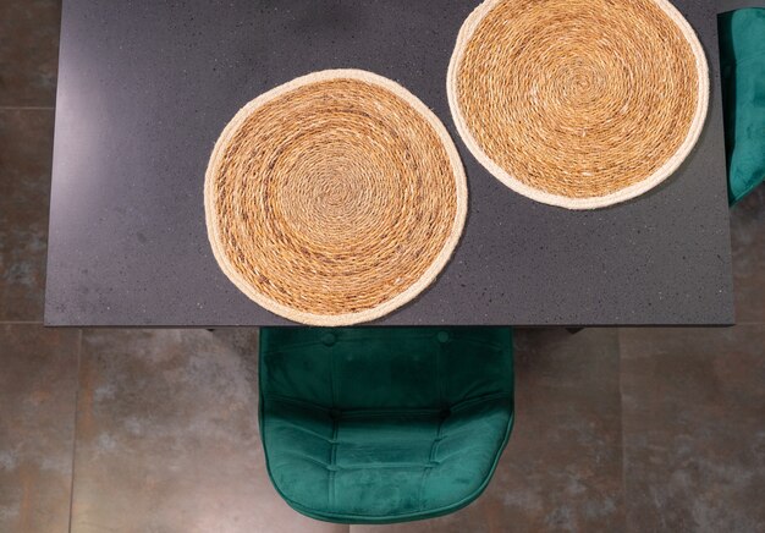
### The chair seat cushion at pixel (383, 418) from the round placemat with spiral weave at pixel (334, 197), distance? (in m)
About 0.4 m.

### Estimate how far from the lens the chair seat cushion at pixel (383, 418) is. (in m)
About 1.9 m.

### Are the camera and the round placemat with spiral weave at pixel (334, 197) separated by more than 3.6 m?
No.

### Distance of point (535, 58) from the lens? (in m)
About 1.7 m.

